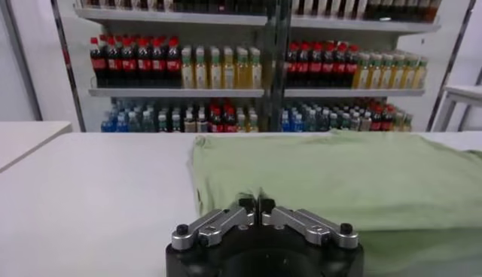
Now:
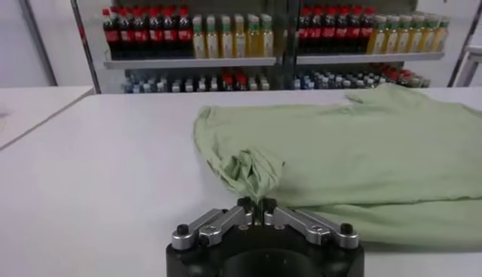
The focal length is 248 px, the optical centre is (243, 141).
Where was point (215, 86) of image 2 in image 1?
[202, 115]
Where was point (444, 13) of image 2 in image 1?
[423, 54]
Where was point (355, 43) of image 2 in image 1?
[340, 78]
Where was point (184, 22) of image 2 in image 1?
[173, 52]
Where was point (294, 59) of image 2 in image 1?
[282, 92]
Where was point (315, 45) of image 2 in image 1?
[302, 79]
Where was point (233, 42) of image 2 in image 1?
[222, 74]
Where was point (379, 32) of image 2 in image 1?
[364, 69]
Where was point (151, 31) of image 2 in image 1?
[140, 61]
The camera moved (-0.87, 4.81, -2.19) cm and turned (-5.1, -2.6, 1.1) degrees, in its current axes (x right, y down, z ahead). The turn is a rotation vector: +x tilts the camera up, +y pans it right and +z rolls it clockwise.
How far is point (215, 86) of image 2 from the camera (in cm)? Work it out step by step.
Match in image 1: (202, 115)
Lens distortion: small
Without the rotation = (202, 115) rotated by (5.1, 2.6, -1.1) degrees = (212, 93)
Shift in y = 93 - 86 = 7 px, too small to triangulate
Depth by eye ≈ 136.1 cm
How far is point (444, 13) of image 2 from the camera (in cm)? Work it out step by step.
Match in image 1: (423, 54)
Lens distortion: small
Without the rotation = (423, 54) rotated by (5.1, 2.6, -1.1) degrees = (446, 21)
Shift in y = 21 - 13 = 8 px, too small to triangulate
Depth by eye ≈ 138.7 cm
